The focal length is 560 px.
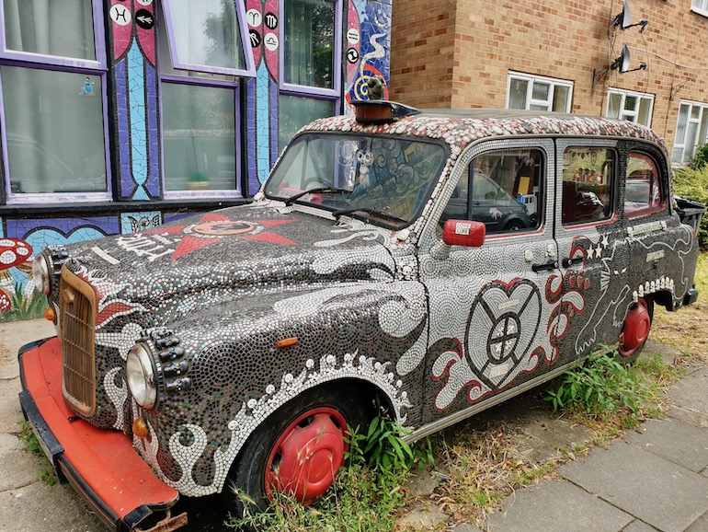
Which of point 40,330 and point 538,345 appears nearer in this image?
point 538,345

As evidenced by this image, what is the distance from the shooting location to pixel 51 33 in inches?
215

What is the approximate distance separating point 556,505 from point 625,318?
6.36 ft

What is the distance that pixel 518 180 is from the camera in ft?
11.0

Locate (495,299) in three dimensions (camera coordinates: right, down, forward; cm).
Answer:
(78, 18, 310)

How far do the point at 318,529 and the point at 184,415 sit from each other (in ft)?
2.87

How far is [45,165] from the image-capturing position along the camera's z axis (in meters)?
5.64

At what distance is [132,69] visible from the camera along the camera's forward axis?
5.79 m

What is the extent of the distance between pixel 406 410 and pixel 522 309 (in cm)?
97

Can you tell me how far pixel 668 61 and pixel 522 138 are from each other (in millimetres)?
10831

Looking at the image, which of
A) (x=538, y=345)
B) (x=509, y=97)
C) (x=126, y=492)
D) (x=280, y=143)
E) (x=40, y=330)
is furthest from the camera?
(x=509, y=97)

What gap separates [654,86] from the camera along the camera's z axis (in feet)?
38.4

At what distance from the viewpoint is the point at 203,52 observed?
6.21m

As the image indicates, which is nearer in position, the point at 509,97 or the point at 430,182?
the point at 430,182

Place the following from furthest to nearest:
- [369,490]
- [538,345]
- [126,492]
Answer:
1. [538,345]
2. [369,490]
3. [126,492]

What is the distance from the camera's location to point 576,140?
3.60 meters

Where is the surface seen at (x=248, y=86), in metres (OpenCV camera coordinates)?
(-1.24, -2.11, 6.61)

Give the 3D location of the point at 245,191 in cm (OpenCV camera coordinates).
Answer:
(-131, -90, 685)

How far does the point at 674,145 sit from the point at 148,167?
463 inches

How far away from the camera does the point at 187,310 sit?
237 cm

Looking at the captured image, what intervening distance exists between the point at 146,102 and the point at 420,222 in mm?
4218

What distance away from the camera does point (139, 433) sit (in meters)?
2.23

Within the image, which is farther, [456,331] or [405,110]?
[405,110]
